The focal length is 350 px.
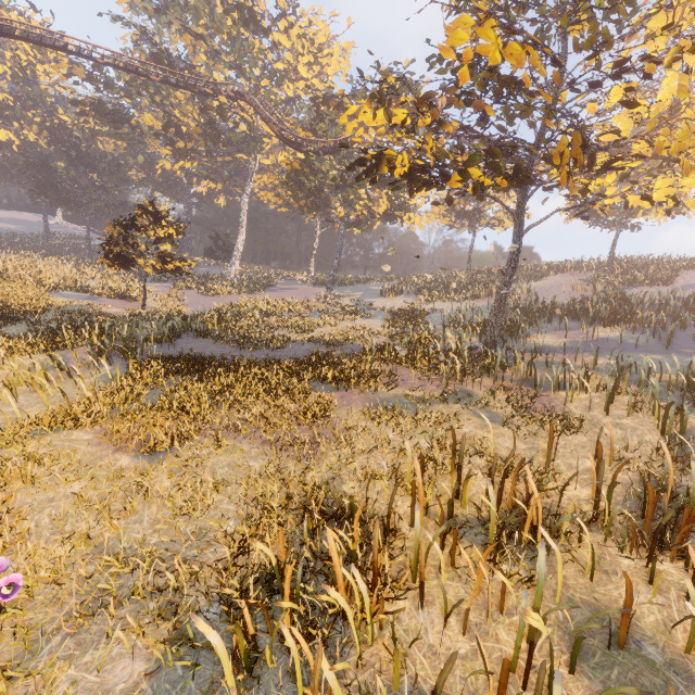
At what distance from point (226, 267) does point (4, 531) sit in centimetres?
5992

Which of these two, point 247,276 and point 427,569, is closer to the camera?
point 427,569

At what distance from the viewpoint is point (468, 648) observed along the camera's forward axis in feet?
12.6

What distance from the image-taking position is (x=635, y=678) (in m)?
3.55

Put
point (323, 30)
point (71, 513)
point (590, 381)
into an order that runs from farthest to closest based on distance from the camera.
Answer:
1. point (323, 30)
2. point (590, 381)
3. point (71, 513)

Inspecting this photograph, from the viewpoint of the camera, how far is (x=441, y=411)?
32.2ft

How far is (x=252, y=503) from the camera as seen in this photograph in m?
6.30

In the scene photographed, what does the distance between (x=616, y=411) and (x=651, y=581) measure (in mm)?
6130

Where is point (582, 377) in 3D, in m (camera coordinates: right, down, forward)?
(6.99, 0.89, 10.33)

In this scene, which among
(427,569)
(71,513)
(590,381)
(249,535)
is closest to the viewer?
(427,569)

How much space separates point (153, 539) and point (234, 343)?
37.8 ft

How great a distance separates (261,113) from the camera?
3173cm

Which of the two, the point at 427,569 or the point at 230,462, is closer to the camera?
the point at 427,569

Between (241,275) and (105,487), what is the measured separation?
47.9m

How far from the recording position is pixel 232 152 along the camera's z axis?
2082 inches

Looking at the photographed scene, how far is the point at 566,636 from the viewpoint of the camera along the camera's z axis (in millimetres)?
3949

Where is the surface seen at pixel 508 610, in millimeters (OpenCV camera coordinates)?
(1972, 3221, 4250)

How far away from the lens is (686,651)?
3746 mm

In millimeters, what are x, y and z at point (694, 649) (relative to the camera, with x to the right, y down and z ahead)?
(3760, 3277, 3766)

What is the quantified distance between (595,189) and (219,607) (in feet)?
56.9

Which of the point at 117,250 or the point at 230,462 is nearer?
the point at 230,462

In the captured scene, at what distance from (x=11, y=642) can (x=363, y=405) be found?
7696 millimetres

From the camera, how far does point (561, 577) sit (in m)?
4.29
